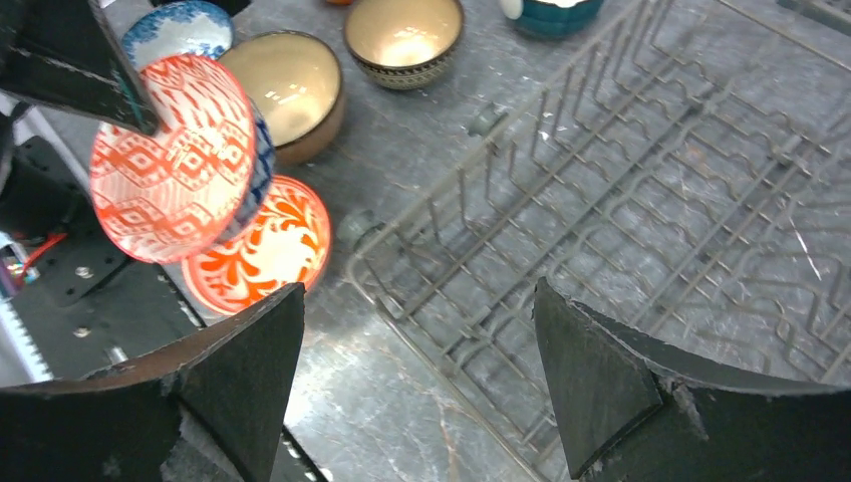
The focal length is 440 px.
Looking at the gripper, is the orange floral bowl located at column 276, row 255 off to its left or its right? It's left for the orange floral bowl located at column 276, row 255.
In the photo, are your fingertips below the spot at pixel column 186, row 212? Yes.
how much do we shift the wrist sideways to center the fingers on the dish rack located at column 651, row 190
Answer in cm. Roughly 19.8 cm to the right for the dish rack located at column 651, row 190.
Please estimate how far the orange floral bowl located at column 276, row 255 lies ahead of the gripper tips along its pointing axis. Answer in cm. Looks like 14.1 cm.
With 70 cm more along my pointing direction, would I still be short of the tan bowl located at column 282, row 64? No
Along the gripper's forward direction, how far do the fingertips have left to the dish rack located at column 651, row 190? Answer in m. 0.188 m from the fingertips.
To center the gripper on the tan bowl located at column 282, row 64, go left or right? The answer is left.
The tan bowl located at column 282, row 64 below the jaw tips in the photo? No.
